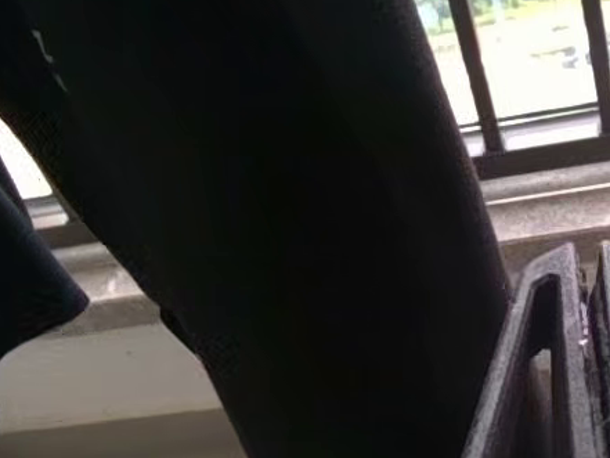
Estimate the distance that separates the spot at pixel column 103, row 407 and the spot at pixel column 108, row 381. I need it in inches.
approximately 2.3 in
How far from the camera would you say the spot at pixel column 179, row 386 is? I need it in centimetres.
approximately 119.7 cm
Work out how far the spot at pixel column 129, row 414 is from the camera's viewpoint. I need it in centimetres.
approximately 125.8 cm
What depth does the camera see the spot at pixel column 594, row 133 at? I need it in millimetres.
approximately 940 mm
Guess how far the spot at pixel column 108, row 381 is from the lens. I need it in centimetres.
approximately 121.9 cm
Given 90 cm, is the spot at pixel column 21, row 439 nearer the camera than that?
no
